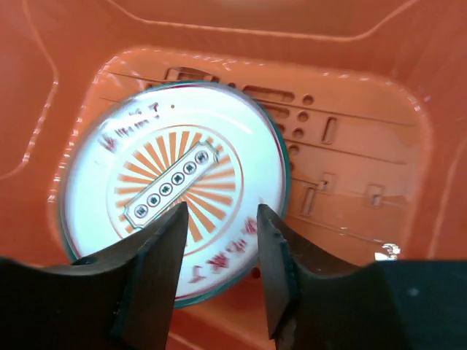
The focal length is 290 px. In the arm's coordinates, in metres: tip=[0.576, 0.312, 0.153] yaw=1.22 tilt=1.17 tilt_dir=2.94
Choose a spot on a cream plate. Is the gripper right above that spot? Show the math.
Cream plate: pixel (197, 144)
Where the gripper would land: (244, 220)
Offset right in the image ≈ -0.035 m
Offset up in the image ≈ 0.056 m
Image right, in the arm's axes = (cos(yaw), sin(yaw)) = (cos(1.22), sin(1.22)) = (0.344, 0.939)
Image up, in the arm's axes = (-sin(yaw), cos(yaw)) = (-0.939, 0.344)
Move = offset right · image right + offset up · image up = -0.035 · (0.344, 0.939) + 0.056 · (-0.939, 0.344) = (-0.065, -0.014) m
Target = tip + move = (0.576, 0.312) + (-0.065, -0.014) = (0.511, 0.298) m
Length of the move = √((-0.065)² + (-0.014)²) = 0.066 m
Lined up (within 0.02 m)? 0.066 ≥ 0.02, so no
